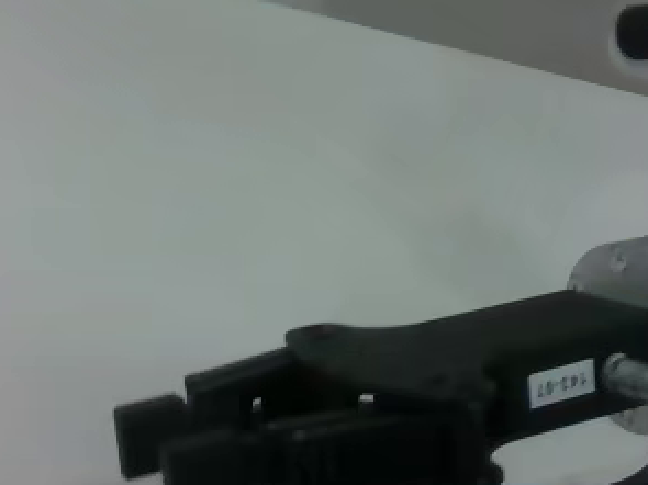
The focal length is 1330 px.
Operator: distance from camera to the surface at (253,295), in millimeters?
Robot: About 561 mm
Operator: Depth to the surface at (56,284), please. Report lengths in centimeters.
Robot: About 54.6 cm
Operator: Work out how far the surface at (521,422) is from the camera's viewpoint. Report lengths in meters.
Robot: About 0.371 m
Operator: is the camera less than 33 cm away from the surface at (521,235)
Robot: No
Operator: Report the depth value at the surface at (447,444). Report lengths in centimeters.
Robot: About 34.9 cm
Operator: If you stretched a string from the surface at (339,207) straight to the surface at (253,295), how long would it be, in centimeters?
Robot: About 7.8 cm
